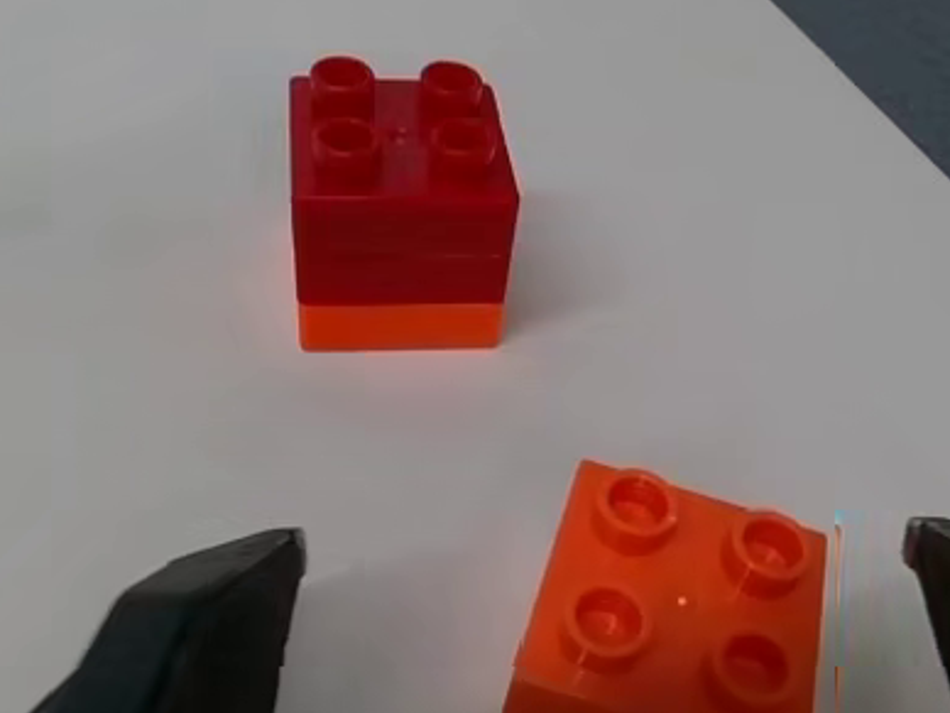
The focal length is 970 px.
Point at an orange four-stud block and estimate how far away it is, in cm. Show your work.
Pixel: (669, 645)
Edge pixels: (536, 600), (816, 690)
Size in the image = √((816 - 536)² + (690 - 600)²) = 294 px
Physical size ≈ 3.1 cm
Depth = focal length · physical size / size in the image = 970 · 3.1 / 294 = 10.2 cm
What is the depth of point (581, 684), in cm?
10.0
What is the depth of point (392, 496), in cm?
14.4
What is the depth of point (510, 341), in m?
0.168
